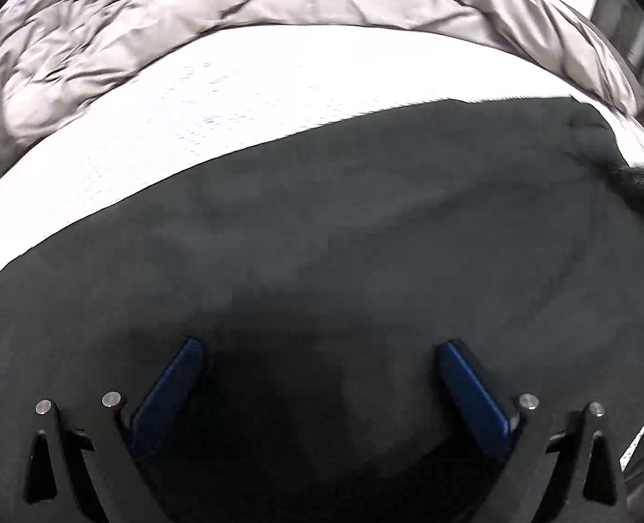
### How far from the camera would you say the pants @ column 351, row 244 is?
(1) 1.4 inches (2) 0.7 inches (3) 5.7 inches (4) 2.8 inches
3

### From this vantage point, how far off is the point at column 126, row 177?
(1) 1.6 inches (2) 16.1 inches (3) 7.4 inches (4) 3.4 inches
3

### Depth ordering question: the point at column 116, row 172 in front of the point at column 400, row 227 relative to the camera?
(1) Yes (2) No
2

### The point at column 89, row 199 — depth?
(1) 11.9 inches (2) 7.0 inches (3) 2.4 inches (4) 4.1 inches
2

### What distance is the point at column 320, row 274 from the camera at?
(1) 20.6 inches (2) 2.8 inches (3) 5.4 inches (4) 10.6 inches
3

### Camera distance of the point at column 438, row 319?
(1) 2.9 inches (2) 5.0 inches
2

### Where along the depth axis is the point at column 233, row 290, counting from the camera?
(1) 12.5 inches (2) 5.3 inches (3) 19.1 inches (4) 8.1 inches
2

